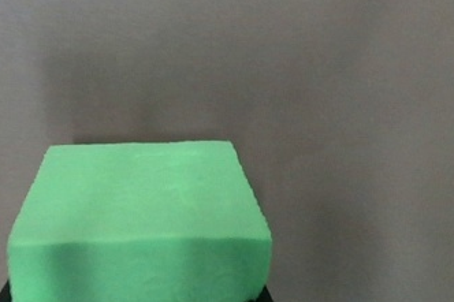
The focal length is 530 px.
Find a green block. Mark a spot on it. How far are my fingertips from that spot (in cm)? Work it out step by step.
Where the fingertips would meet: at (139, 273), depth ≈ 16.4 cm
Green block: at (138, 250), depth ≈ 11.3 cm
Ahead = object depth - fingertip depth = 11.3 - 16.4 = -5.1 cm
Right of the fingertips ≈ 0.3 cm
Down from the fingertips ≈ -2.3 cm
Straight-line distance = √(ahead² + right² + down²) = √((-5.1)² + 0.3² + (-2.3)²) = 5.6 cm
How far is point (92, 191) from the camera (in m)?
0.134
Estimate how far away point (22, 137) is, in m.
0.193
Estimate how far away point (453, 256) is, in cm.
22.9
